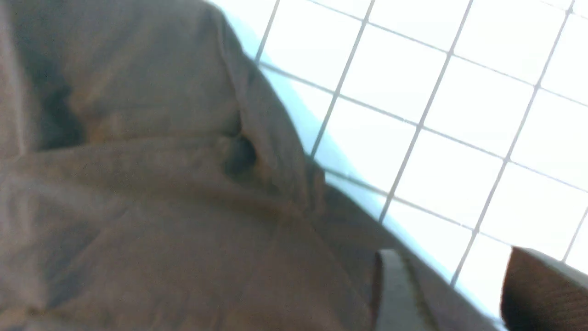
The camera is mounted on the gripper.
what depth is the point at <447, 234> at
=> 21.8 centimetres.
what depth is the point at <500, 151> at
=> 21.2 centimetres.
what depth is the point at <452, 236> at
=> 21.8 centimetres.
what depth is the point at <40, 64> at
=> 23.3 centimetres.
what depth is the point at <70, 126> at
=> 23.4 centimetres.
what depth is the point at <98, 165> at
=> 23.4 centimetres.
